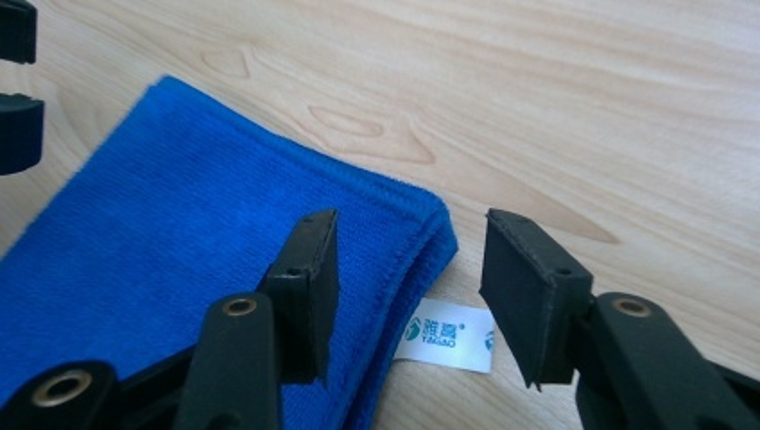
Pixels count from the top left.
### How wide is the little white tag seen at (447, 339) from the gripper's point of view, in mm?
27 mm

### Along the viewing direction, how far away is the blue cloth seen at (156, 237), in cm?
14.8 cm

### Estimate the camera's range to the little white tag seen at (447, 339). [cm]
12.9 cm

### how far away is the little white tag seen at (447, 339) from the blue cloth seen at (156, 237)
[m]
0.114 m

